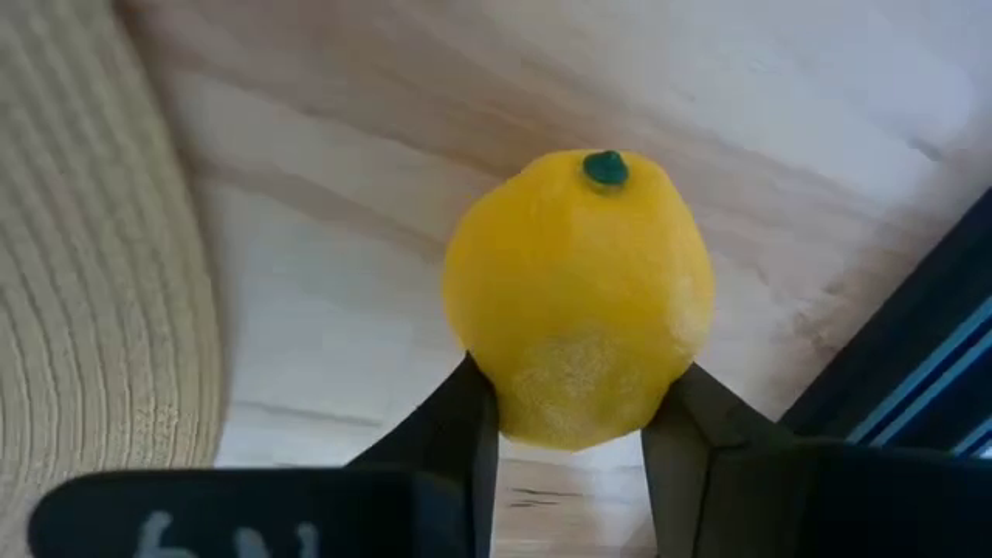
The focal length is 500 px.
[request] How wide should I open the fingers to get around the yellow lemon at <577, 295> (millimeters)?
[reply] Close to 44 mm.
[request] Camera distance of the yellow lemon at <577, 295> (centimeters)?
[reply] Roughly 7.7 cm.
